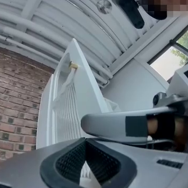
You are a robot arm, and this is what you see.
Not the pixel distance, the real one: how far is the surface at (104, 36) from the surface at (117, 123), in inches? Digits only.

69.9

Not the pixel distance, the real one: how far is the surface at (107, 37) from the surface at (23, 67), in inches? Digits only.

60.3

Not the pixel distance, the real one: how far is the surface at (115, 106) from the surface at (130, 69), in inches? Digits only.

38.9

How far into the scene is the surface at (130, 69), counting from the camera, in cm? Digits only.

167.2

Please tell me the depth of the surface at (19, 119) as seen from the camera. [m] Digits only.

0.434

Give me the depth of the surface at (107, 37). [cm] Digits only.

142.8

